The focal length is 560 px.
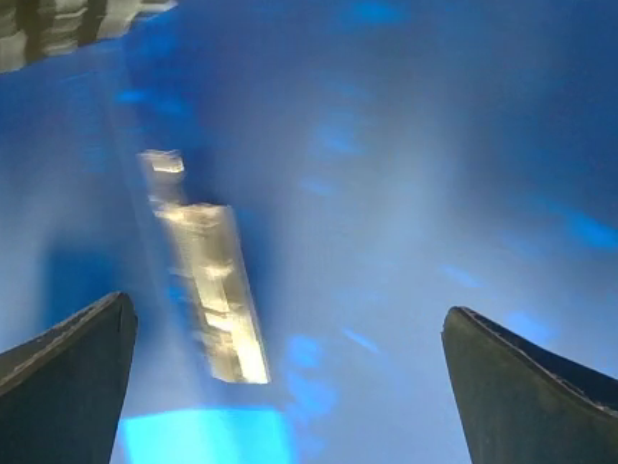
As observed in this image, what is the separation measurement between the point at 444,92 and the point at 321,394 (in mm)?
160

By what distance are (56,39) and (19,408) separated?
31.6 cm

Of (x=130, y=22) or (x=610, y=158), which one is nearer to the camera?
(x=610, y=158)

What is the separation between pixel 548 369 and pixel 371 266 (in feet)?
0.556

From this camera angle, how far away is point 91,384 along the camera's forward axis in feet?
0.380

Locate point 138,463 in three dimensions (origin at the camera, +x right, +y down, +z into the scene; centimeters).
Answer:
(-10.8, 14.7, 34.8)

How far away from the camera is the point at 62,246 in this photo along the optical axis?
13.74 inches

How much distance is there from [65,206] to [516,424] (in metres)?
0.316

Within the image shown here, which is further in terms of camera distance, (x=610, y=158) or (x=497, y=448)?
(x=610, y=158)

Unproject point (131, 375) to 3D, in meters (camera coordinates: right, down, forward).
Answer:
(-0.114, 0.092, 0.354)

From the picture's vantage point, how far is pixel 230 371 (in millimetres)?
317

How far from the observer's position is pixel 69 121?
1.131 feet

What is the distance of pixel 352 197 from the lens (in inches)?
10.42

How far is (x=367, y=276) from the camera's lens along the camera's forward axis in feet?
0.880

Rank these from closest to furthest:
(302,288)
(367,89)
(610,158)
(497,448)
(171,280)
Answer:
1. (497,448)
2. (610,158)
3. (367,89)
4. (302,288)
5. (171,280)

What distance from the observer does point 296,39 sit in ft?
0.870

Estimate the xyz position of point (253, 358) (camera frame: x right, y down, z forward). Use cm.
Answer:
(-3.1, 7.0, 30.7)

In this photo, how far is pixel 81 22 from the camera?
0.330m

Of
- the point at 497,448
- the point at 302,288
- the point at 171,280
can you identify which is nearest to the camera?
the point at 497,448

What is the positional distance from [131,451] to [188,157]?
0.190 m

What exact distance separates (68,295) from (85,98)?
4.81 inches

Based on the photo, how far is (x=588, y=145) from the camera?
8.47 inches
